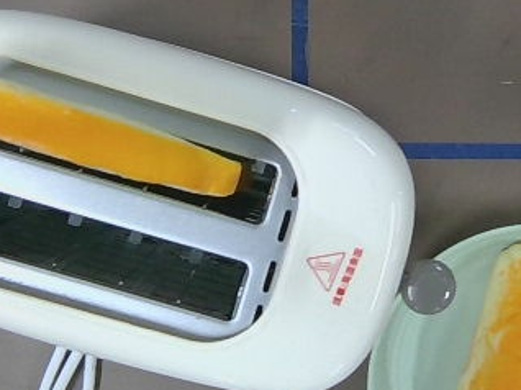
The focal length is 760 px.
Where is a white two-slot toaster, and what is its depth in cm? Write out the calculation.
Position in the image: (258, 290)
Opposite edges: (96, 354), (181, 49)
Size in the image = sqrt((181 - 96)**2 + (354 - 49)**2) = 317 px
Physical size ~ 12.9 cm
Depth = focal length * physical size / size in the image = 760 * 12.9 / 317 = 30.9 cm
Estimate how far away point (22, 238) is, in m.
0.339
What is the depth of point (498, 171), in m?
0.472
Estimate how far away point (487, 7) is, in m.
0.458
